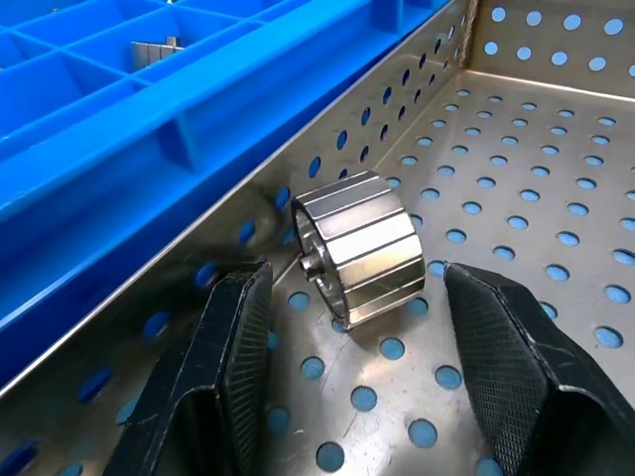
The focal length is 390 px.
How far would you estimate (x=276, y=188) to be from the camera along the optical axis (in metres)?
0.101

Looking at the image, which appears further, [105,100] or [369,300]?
[105,100]

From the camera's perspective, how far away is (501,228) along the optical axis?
0.401 ft

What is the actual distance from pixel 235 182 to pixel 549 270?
9.2 centimetres

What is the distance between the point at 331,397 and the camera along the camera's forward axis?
0.092 meters

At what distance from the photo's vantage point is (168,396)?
0.062 meters

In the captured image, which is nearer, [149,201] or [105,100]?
[149,201]

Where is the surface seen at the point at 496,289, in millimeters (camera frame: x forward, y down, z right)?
(82, 10, 38)

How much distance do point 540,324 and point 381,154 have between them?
3.74 inches

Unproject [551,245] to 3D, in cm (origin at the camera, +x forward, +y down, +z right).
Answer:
(11.6, 0.1, 7.1)

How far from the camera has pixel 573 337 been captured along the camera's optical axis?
0.319 ft

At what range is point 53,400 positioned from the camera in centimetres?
6.6

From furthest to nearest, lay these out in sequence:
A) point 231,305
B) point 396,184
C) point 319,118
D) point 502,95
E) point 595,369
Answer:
point 502,95 → point 396,184 → point 319,118 → point 231,305 → point 595,369

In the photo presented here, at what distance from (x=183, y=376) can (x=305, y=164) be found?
0.065m

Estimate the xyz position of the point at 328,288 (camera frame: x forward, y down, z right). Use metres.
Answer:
(0.107, 0.013, 0.004)

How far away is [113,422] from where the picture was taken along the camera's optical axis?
0.079m

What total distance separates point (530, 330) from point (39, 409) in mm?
85

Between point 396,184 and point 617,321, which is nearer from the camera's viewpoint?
point 617,321

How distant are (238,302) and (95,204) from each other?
35mm

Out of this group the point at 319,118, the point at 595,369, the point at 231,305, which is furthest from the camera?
the point at 319,118

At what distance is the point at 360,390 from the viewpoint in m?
0.094

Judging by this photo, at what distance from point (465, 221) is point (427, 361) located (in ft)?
0.167

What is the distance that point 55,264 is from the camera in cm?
7.1
